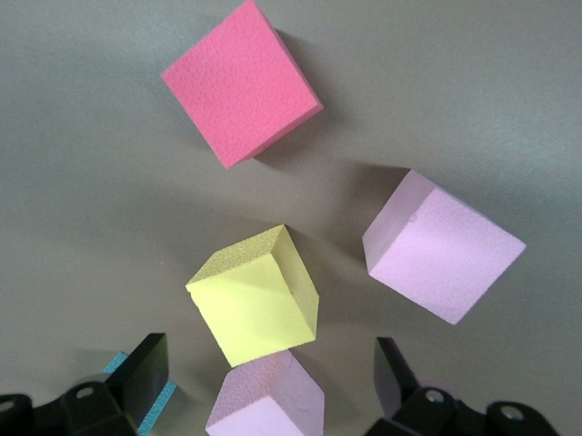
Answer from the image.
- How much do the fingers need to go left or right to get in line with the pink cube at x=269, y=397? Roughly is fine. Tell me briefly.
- Estimate: 6 mm left.
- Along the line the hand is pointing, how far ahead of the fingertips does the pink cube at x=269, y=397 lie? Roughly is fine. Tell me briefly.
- Looks like 66 mm.
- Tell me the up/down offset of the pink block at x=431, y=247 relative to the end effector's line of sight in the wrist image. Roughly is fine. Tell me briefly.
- Move 46 mm up.
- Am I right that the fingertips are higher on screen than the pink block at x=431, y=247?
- No.
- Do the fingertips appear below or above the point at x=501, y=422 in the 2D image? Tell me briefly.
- In the 2D image, the fingertips are above the point at x=501, y=422.
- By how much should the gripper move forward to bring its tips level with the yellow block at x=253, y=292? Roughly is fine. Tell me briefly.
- Still 49 mm.
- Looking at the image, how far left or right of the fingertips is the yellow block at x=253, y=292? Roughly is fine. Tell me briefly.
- Around 14 mm left.
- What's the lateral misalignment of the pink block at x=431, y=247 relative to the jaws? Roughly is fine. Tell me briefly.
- Estimate: 85 mm right.
